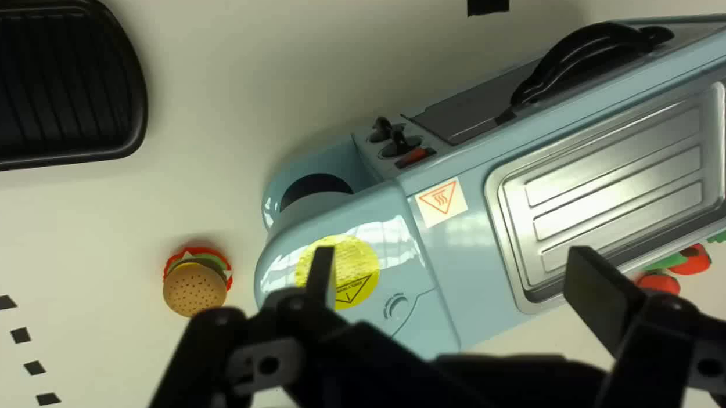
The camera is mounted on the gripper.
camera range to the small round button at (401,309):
34.3 cm
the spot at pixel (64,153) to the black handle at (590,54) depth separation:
10.4 cm
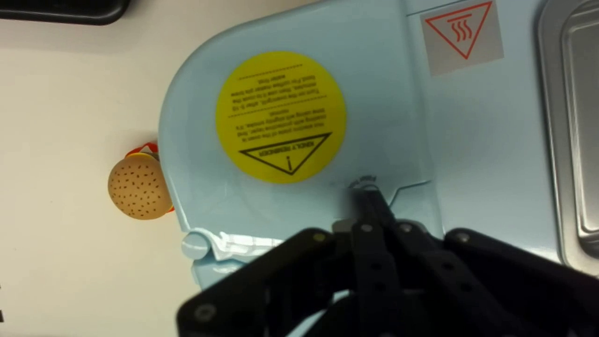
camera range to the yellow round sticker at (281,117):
16.9 cm
